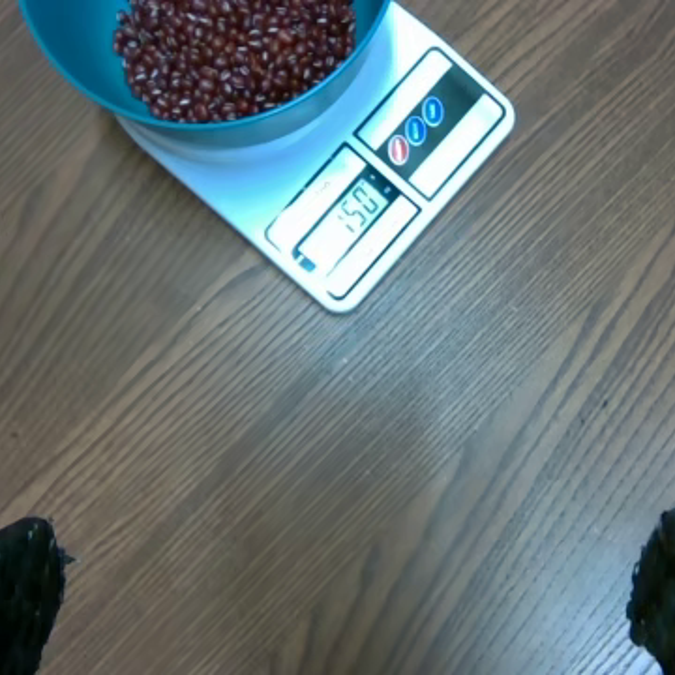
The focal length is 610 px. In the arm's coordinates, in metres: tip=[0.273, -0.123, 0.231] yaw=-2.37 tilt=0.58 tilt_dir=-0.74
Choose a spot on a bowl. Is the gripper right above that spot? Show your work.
Bowl: at (64, 45)
Spot straight below the gripper: (375, 454)
Error right in the image ~ -0.138 m
Error up in the image ~ 0.183 m
Image right, in the arm's axes = (cos(yaw), sin(yaw)) = (cos(-2.37), sin(-2.37)) = (-0.717, -0.697)
Image up, in the arm's axes = (-sin(yaw), cos(yaw)) = (0.697, -0.717)
Move = error right * image right + error up * image up = -0.138 * (-0.717, -0.697) + 0.183 * (0.697, -0.717) = (0.226, -0.035) m
Target = tip + move = (0.273, -0.123) + (0.226, -0.035) = (0.499, -0.158) m
Distance to move = sqrt(0.226**2 + (-0.035)**2) = 0.229 m
Lined up (within 0.02 m)? 0.229 >= 0.02, so no
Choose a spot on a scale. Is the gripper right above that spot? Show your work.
Scale: at (385, 169)
Spot straight below the gripper: (375, 454)
Error right in the image ~ 0.004 m
Error up in the image ~ 0.152 m
Image right, in the arm's axes = (cos(yaw), sin(yaw)) = (cos(-2.37), sin(-2.37)) = (-0.717, -0.697)
Image up, in the arm's axes = (-sin(yaw), cos(yaw)) = (0.697, -0.717)
Move = error right * image right + error up * image up = 0.004 * (-0.717, -0.697) + 0.152 * (0.697, -0.717) = (0.103, -0.112) m
Target = tip + move = (0.273, -0.123) + (0.103, -0.112) = (0.376, -0.235) m
Distance to move = sqrt(0.103**2 + (-0.112)**2) = 0.152 m
Lined up (within 0.02 m)? 0.152 >= 0.02, so no
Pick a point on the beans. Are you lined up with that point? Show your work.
Beans: at (233, 44)
Spot straight below the gripper: (375, 454)
Error right in the image ~ -0.069 m
Error up in the image ~ 0.200 m
Image right, in the arm's axes = (cos(yaw), sin(yaw)) = (cos(-2.37), sin(-2.37)) = (-0.717, -0.697)
Image up, in the arm's axes = (-sin(yaw), cos(yaw)) = (0.697, -0.717)
Move = error right * image right + error up * image up = -0.069 * (-0.717, -0.697) + 0.200 * (0.697, -0.717) = (0.189, -0.095) m
Target = tip + move = (0.273, -0.123) + (0.189, -0.095) = (0.462, -0.218) m
Distance to move = sqrt(0.189**2 + (-0.095)**2) = 0.212 m
Lined up (within 0.02 m)? 0.212 >= 0.02, so no
